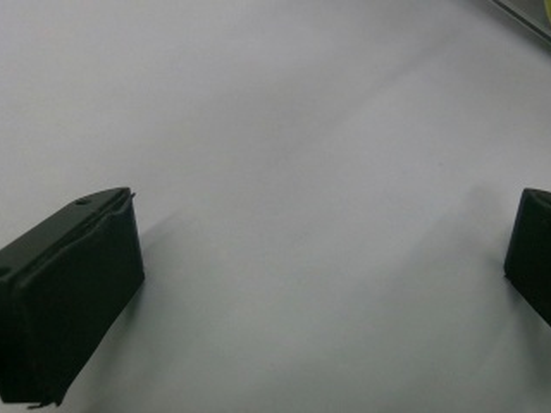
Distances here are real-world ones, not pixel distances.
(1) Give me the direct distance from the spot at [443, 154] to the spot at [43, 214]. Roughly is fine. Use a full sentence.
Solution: From the spot at [443, 154] to the spot at [43, 214] it is 0.11 m.
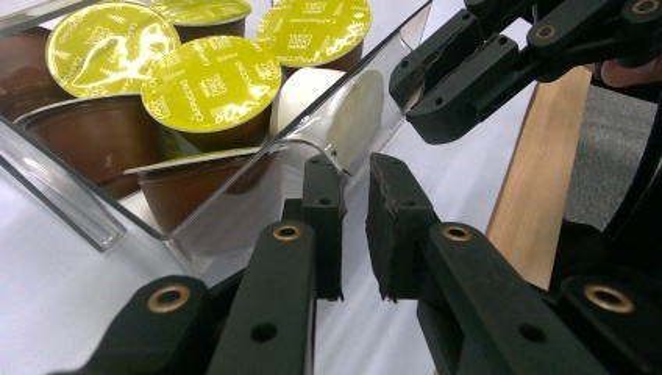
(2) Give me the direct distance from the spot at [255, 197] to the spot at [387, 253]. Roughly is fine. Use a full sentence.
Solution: From the spot at [255, 197] to the spot at [387, 253] it is 0.04 m.
